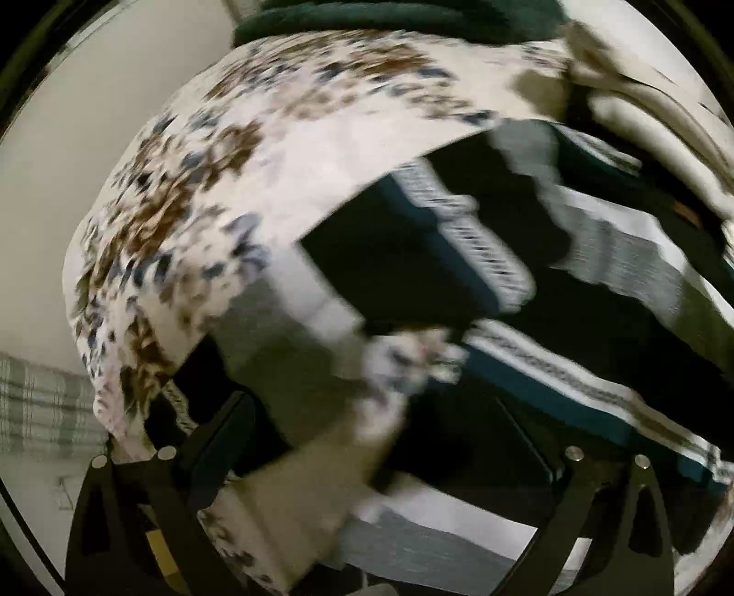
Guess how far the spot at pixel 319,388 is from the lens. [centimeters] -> 20.2
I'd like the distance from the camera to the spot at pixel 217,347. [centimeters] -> 22.8
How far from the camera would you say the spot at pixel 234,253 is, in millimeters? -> 255
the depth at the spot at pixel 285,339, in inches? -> 8.5
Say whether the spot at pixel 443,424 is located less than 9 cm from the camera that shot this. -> no
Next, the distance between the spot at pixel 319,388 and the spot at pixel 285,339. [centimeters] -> 4.8
